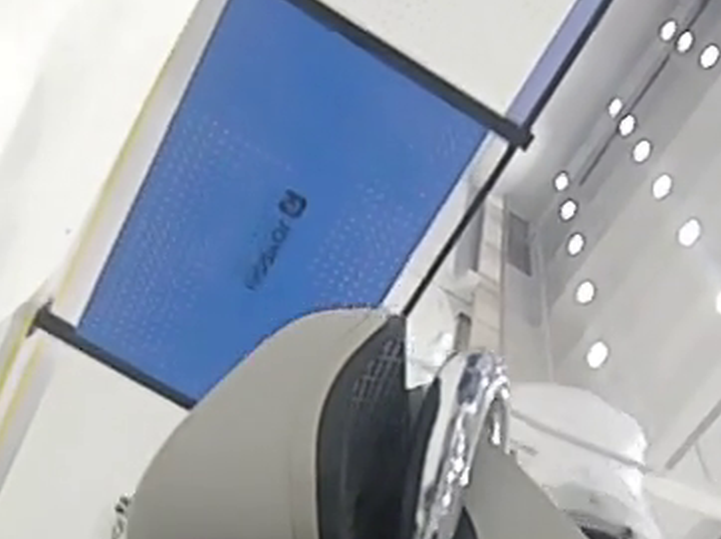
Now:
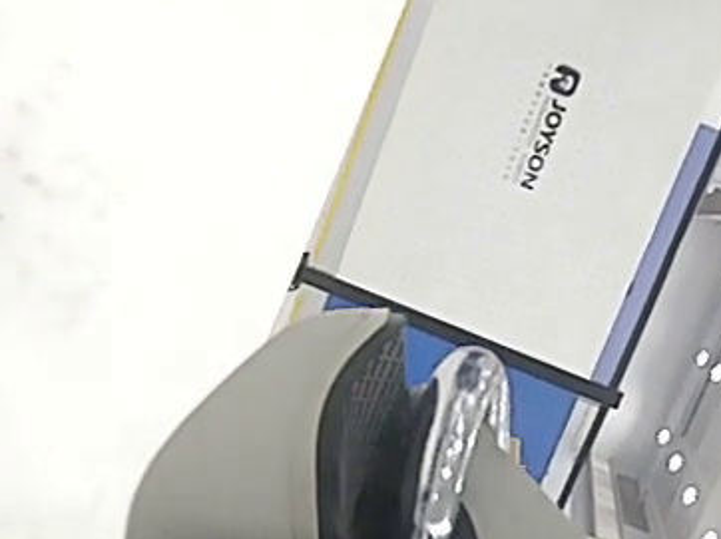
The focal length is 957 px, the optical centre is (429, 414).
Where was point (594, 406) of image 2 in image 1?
[503, 144]
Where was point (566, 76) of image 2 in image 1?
out of view
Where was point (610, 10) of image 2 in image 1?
out of view
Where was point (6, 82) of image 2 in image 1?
out of view
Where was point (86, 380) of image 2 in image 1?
out of view
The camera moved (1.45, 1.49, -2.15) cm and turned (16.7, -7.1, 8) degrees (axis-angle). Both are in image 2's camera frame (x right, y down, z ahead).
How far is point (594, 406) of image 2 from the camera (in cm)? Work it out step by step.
Same point in image 1: (503, 144)
Lens distortion: small
Without the rotation = (503, 144) rotated by (-16.7, 7.1, -8) degrees = (601, 412)
Shift in x = 601 - 594 = 7 px, too small to triangulate
Depth ~ 319.8 cm
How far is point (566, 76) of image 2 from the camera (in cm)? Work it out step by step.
Same point in image 1: out of view, so can't triangulate
Depth ~ 290.4 cm
